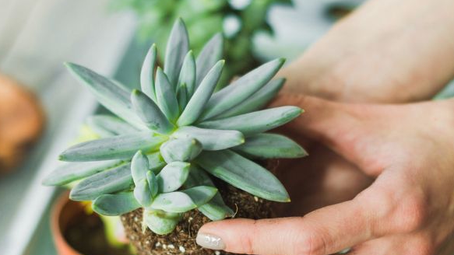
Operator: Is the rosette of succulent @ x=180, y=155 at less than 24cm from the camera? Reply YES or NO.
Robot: NO
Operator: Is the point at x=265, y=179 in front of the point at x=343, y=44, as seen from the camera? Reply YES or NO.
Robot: YES
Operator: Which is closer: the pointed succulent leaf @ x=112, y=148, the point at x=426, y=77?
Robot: pointed succulent leaf @ x=112, y=148
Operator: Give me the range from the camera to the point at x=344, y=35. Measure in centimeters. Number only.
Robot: 45.3
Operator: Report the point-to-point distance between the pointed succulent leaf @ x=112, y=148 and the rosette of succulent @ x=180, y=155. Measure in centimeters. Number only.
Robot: 3.0
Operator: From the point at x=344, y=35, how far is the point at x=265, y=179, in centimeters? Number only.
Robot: 15.3
